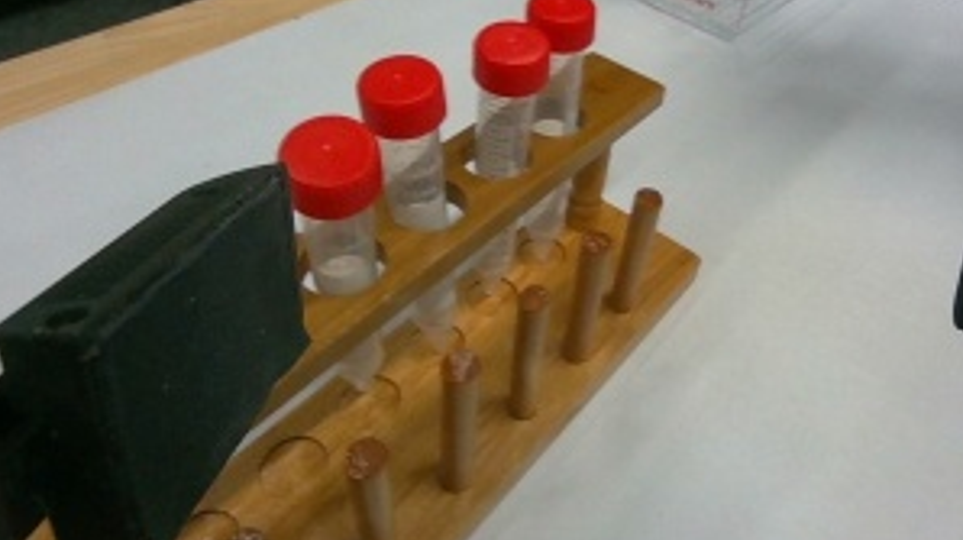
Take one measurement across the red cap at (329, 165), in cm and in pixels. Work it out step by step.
Actual size ≈ 2.1 cm
Edge pixels: (329, 118), (329, 218)
Apparent size = 218 − 118 = 100 px
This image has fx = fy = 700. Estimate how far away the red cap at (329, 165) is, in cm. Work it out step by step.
Depth = focal length × actual size / apparent size = 700 × 2.1 / 100 = 14.7 cm
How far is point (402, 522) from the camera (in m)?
0.202
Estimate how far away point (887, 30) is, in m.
0.503
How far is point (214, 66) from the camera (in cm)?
39.3
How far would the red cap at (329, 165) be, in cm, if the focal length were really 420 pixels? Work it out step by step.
Depth = focal length × actual size / apparent size = 420 × 2.1 / 100 = 8.8 cm
